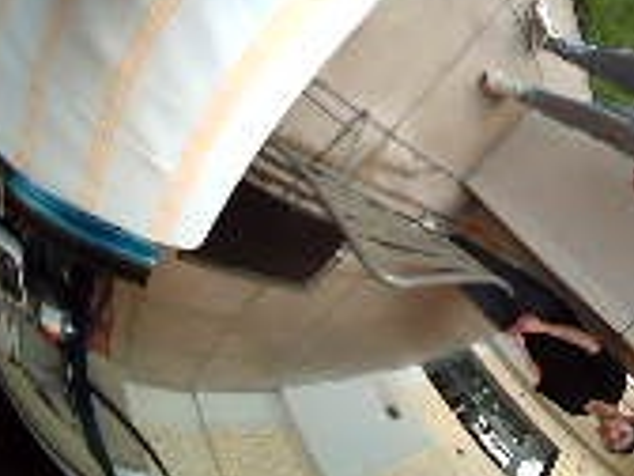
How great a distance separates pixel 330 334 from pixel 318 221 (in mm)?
1925

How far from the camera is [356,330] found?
256.7 centimetres

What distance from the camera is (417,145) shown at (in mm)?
1236

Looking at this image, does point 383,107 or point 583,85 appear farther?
point 583,85

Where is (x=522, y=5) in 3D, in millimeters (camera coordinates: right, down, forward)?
(857, -1002, 723)

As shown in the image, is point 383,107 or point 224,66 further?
point 383,107

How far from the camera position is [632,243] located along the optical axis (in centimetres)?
76.4

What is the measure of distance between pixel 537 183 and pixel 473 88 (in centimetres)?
62.9

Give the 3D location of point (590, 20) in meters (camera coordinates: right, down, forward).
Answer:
(1.522, -1.164, 0.747)

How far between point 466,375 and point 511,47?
533.6 centimetres

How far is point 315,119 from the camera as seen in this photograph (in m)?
1.03

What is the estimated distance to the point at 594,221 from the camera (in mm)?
916

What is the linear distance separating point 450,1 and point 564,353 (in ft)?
5.98

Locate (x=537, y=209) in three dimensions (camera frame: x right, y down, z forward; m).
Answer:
(1.077, -0.060, 1.159)

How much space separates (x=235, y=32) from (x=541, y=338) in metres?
1.81

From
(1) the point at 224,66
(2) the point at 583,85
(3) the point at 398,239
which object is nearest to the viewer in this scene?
(1) the point at 224,66

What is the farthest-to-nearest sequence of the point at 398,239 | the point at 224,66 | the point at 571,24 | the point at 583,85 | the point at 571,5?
the point at 583,85, the point at 571,24, the point at 571,5, the point at 398,239, the point at 224,66

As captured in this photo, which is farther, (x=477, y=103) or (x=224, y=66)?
(x=477, y=103)

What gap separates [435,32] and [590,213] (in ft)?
3.71

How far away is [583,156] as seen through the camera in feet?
3.13

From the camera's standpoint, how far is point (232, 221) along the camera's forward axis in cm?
64.2

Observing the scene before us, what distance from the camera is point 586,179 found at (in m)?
0.94

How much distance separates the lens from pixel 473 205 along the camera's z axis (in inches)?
70.29
